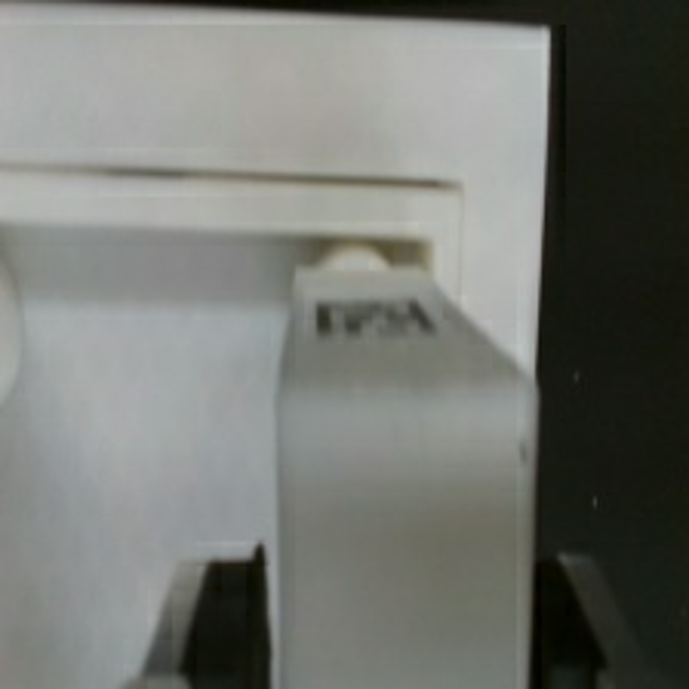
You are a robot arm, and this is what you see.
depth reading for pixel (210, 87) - 0.112 metres
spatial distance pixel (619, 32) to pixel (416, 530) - 0.123 metres
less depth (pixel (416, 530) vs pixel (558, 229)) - pixel (416, 530)
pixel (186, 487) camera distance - 0.151 metres
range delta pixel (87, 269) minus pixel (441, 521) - 0.076 metres
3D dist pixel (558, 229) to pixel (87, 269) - 0.140 metres
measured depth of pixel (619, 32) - 0.142 metres
